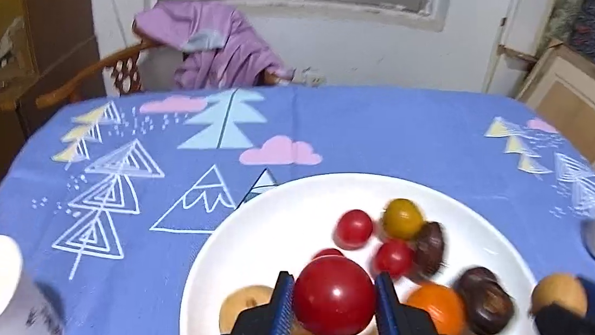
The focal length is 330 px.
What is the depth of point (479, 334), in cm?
18.5
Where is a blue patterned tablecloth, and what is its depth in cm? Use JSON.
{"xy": [365, 129], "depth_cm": 41.0}
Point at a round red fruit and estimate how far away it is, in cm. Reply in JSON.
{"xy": [334, 295], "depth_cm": 10.6}
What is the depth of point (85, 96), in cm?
85.2
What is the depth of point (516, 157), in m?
0.421
